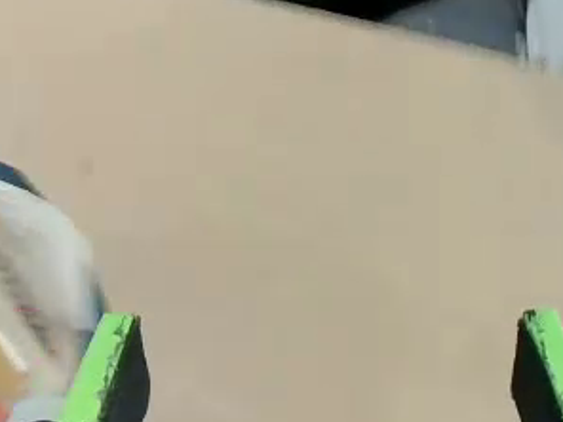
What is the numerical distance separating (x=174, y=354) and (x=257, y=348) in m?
0.073

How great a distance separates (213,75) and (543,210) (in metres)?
0.400

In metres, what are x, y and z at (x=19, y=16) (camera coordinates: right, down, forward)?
(-0.227, -0.160, 0.548)

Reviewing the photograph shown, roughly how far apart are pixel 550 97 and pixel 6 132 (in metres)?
0.621

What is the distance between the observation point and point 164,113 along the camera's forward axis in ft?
1.927

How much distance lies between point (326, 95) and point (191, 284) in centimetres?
22.8

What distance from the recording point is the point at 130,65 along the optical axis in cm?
58.3

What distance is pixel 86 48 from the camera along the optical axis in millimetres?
569

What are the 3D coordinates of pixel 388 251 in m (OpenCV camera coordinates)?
(0.101, 0.040, 0.649)

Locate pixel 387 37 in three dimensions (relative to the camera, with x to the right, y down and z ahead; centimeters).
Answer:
(11.1, -18.4, 70.9)

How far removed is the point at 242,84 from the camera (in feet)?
2.053

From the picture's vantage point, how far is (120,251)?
547 mm

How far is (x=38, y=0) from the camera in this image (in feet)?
1.830

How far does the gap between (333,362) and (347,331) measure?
1.21 inches

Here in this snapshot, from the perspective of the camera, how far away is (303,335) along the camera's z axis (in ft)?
1.951

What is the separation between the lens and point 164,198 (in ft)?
1.876

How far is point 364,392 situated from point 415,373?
0.059m

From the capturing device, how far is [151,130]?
57.9 cm
